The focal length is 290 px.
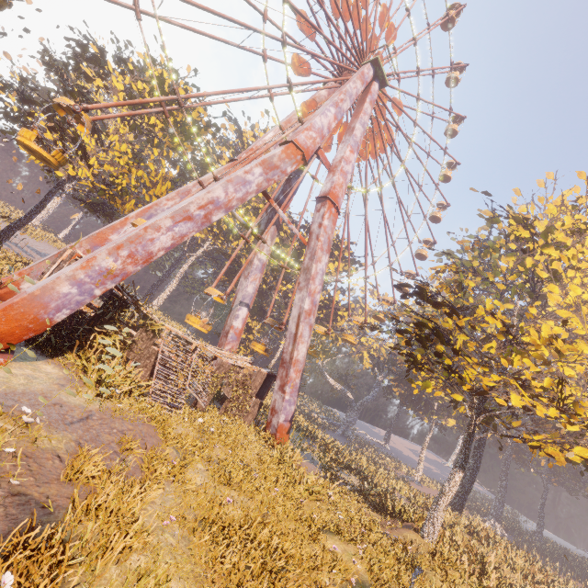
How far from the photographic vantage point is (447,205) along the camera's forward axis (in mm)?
37812

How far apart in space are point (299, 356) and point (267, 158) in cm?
1161

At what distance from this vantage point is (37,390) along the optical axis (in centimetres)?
884

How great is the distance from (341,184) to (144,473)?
61.6 ft

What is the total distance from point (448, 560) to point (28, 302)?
59.0ft

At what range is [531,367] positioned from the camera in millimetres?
10281

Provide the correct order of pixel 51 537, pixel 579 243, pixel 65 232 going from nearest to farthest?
pixel 51 537 < pixel 579 243 < pixel 65 232

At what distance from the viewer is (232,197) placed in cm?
1410

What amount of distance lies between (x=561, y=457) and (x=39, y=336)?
25237mm

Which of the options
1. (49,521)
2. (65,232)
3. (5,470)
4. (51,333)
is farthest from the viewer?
(65,232)

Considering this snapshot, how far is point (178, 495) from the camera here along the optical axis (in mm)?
8281

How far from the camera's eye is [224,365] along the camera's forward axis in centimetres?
1777

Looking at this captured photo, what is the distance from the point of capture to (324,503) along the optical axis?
516 inches

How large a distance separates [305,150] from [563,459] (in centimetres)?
2167

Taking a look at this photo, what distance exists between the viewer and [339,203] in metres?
20.1

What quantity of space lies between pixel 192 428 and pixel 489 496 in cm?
8369

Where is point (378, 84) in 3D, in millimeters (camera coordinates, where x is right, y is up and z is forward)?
(6626, 16296, 22922)

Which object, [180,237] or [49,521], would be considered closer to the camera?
[49,521]

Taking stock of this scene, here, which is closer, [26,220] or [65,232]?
[26,220]

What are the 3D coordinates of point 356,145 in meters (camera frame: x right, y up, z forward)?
(4.52, 10.65, 21.11)

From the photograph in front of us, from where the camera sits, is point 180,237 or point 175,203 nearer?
point 180,237

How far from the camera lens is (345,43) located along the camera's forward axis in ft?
70.6

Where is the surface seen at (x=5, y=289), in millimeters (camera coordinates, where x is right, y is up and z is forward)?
(-14450, 207, 14750)
